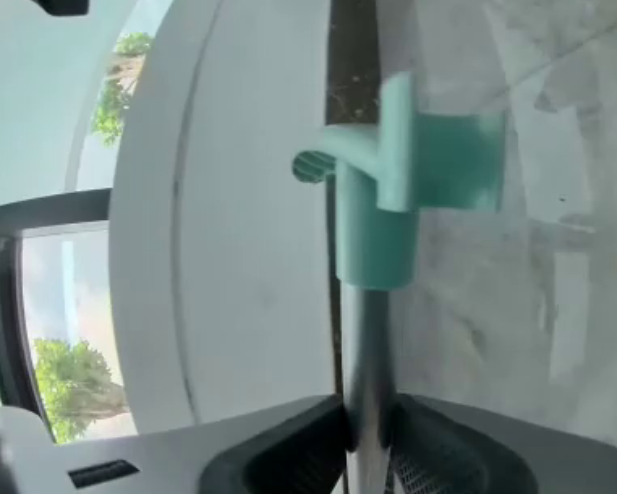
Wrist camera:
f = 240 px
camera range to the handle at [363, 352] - 76 mm
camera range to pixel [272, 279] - 323 mm
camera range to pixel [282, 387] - 307 mm
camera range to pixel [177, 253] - 356 mm
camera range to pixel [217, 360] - 329 mm
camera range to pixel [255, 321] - 322 mm
